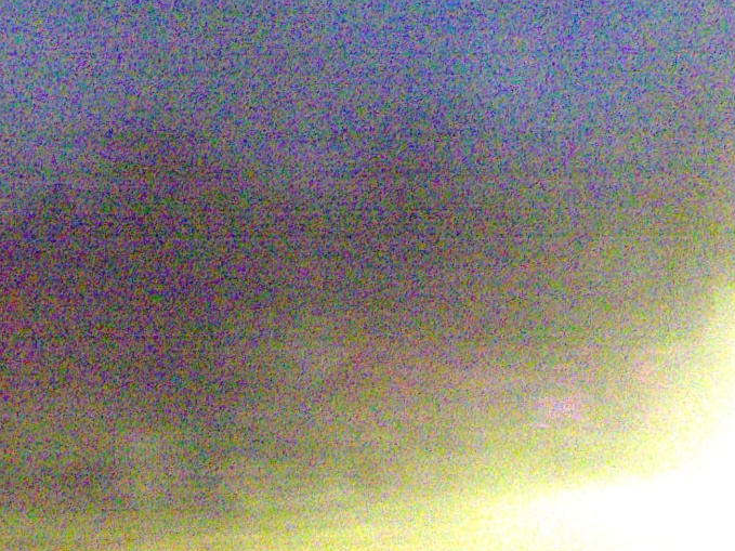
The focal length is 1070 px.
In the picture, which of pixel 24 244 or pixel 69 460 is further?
pixel 24 244

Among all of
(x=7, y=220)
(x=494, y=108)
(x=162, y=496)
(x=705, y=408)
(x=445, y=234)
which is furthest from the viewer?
(x=705, y=408)

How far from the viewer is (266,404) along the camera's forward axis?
10.6 metres

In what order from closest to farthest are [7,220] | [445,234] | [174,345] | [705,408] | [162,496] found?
[162,496] < [7,220] < [174,345] < [445,234] < [705,408]

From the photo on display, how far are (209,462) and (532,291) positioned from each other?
5659mm

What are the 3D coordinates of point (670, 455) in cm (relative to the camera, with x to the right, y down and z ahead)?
(346, 202, 1278)

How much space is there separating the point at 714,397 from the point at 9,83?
10.3m

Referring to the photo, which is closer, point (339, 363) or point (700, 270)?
point (339, 363)

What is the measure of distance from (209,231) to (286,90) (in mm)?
1594

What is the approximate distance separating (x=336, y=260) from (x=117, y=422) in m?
3.06

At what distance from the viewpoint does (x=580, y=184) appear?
44.5 ft

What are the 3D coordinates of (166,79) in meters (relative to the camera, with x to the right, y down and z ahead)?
(-2.04, -1.90, 10.69)

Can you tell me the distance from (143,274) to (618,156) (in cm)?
729

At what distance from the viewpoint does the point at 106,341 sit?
381 inches

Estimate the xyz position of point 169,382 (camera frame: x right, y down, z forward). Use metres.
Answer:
(-2.05, 1.05, 10.77)

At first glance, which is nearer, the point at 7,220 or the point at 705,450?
the point at 7,220

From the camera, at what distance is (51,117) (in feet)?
31.3

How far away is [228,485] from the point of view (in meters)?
9.21

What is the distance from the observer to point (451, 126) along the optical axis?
13762 mm

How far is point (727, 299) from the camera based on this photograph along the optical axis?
1584 cm

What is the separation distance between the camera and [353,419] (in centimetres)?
1108

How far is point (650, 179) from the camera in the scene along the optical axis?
14.9m

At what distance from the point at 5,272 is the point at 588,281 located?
296 inches
